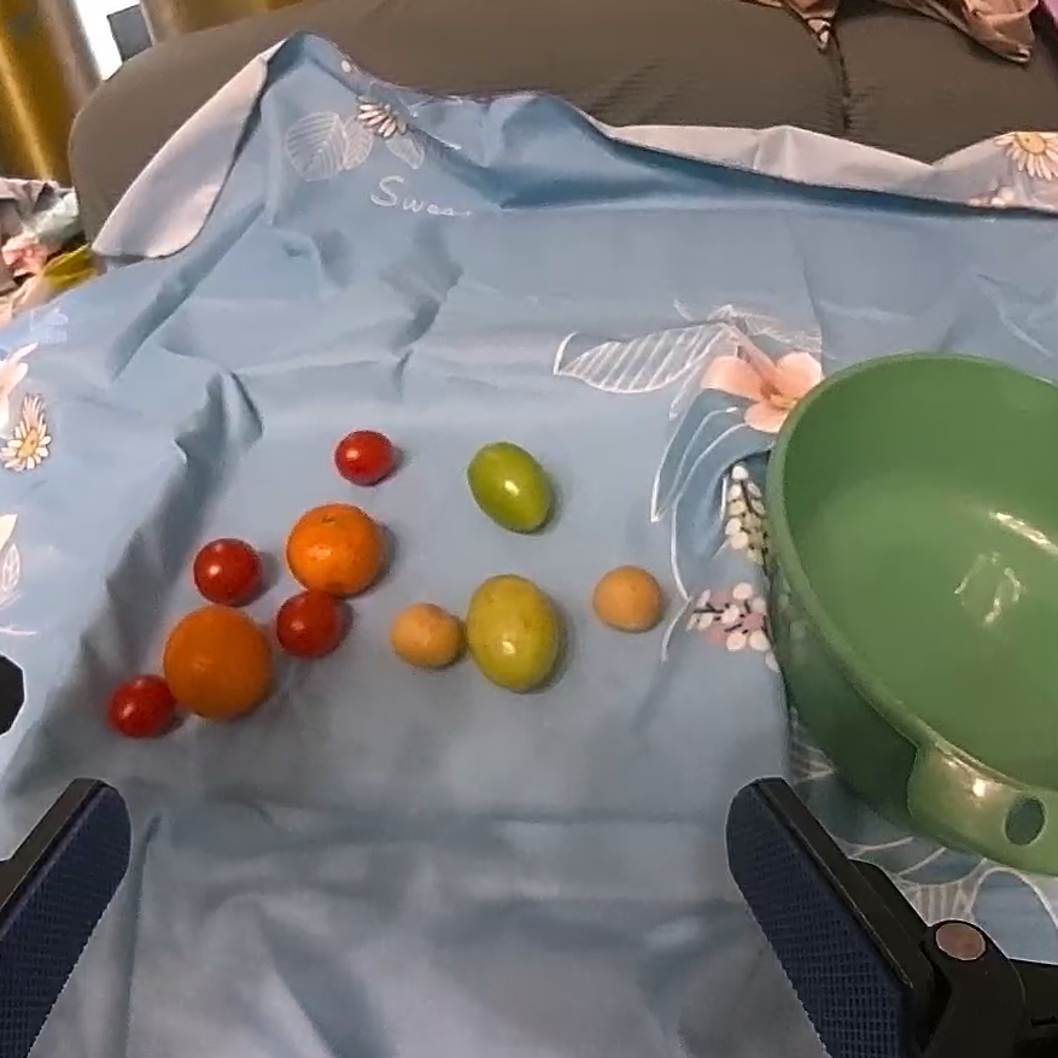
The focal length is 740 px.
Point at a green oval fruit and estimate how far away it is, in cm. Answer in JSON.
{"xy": [512, 623], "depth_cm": 26.9}
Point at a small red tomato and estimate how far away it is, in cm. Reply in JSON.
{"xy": [311, 623], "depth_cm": 30.0}
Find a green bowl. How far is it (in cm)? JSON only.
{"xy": [1015, 635], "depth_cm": 23.9}
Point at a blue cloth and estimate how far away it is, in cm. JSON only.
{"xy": [425, 1004], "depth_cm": 20.4}
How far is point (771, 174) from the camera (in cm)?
49.6
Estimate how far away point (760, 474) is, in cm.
28.9
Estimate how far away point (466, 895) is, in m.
0.213
